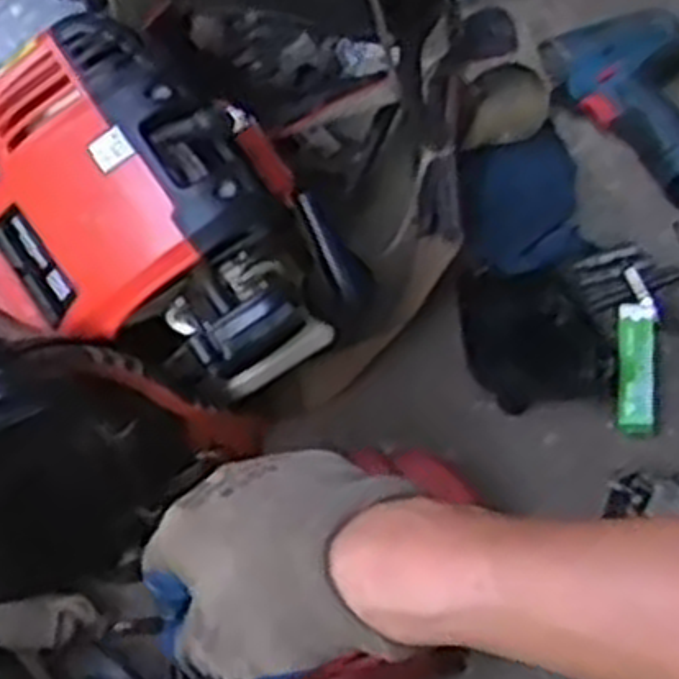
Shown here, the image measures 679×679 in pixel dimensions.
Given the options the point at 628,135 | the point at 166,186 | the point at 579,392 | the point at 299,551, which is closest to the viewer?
the point at 299,551

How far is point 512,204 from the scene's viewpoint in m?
0.98

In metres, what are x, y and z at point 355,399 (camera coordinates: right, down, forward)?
(0.012, 0.046, 0.961)

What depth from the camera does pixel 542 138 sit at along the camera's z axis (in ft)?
3.23

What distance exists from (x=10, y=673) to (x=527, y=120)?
526mm

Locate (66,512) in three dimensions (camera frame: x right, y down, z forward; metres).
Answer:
(-0.169, 0.107, 0.768)

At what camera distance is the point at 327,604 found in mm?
436

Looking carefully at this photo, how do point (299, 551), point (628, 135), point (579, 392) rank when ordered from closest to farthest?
1. point (299, 551)
2. point (579, 392)
3. point (628, 135)

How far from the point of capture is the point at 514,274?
0.96 meters

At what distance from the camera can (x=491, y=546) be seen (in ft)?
1.43

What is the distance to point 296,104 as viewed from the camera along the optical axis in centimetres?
93.8

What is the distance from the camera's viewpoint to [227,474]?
1.601 ft

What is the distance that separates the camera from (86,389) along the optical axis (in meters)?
0.65

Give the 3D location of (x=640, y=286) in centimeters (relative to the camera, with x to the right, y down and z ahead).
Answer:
(23.7, -4.2, 97.0)

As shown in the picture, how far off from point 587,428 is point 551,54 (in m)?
0.34

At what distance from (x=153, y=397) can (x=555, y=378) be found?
0.35 m

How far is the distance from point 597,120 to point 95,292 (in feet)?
1.66

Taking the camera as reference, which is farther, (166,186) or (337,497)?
(166,186)

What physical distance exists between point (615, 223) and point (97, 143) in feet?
1.60

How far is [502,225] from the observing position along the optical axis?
0.97 meters

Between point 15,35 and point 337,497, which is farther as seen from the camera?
point 15,35

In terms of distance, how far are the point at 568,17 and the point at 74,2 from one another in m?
0.45

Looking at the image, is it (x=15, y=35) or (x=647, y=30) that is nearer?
(x=15, y=35)
